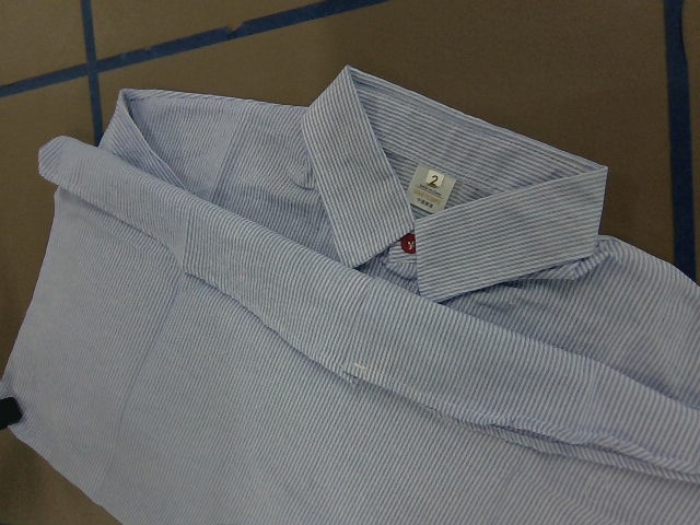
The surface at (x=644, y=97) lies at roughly 26.7 cm from the camera.
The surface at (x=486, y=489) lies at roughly 29.3 cm from the camera.
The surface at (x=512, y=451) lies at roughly 28.7 cm from the camera.
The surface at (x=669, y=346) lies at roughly 26.3 cm from the camera.
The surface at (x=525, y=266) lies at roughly 28.0 cm from the camera.
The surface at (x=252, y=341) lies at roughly 34.6 cm from the camera.
